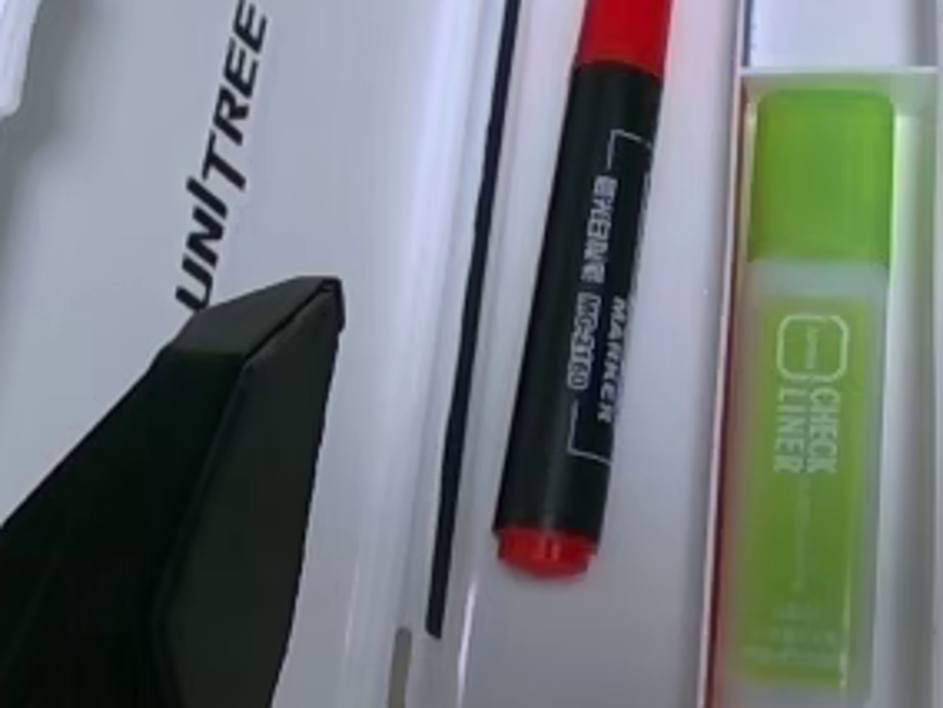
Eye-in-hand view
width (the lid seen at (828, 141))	2.5 centimetres
